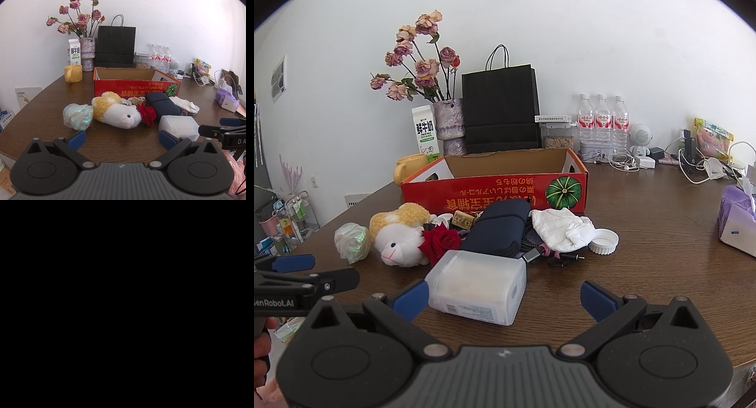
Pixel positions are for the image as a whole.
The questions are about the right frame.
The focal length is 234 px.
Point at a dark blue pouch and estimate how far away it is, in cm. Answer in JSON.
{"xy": [497, 228], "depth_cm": 28.1}
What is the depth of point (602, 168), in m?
0.615
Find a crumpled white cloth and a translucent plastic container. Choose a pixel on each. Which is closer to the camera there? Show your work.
Crumpled white cloth: at (563, 232), depth ~ 27.2 cm
Translucent plastic container: at (478, 287), depth ~ 19.5 cm
Compare the depths: 19.5 < 27.2
Closer to the camera: translucent plastic container
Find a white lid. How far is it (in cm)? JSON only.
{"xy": [604, 241], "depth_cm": 27.9}
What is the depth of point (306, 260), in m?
0.195
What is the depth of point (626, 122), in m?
0.662
